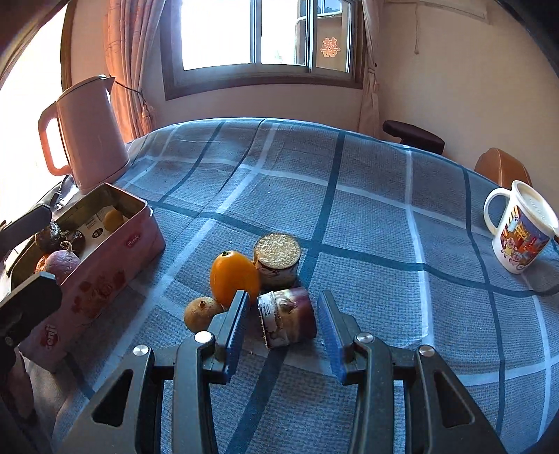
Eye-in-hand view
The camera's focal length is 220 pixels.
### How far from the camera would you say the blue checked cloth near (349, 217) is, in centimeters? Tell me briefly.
Looks like 22.1 centimetres.

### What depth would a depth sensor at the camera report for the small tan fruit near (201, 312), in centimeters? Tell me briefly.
About 12.1 centimetres from the camera.

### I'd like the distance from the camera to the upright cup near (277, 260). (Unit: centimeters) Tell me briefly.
Somewhere near 14.4 centimetres.

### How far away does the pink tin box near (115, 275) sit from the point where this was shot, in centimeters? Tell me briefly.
About 14.1 centimetres.

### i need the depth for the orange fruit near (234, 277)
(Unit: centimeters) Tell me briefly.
Depth: 12.9 centimetres.

